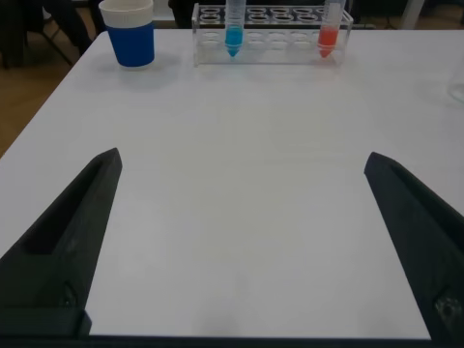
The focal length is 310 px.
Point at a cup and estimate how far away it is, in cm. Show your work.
Position in the image: (128, 14)
Endpoints: (109, 35), (153, 33)
Size in pixels = √((153 − 109)² + (35 − 33)²) = 44 px
Real size ≈ 6.2 cm
Depth = focal length × real size ÷ size in pixels = 310 × 6.2 ÷ 44 = 43.7 cm
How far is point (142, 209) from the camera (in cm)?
28.6
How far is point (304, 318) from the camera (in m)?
0.22
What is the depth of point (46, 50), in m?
2.31
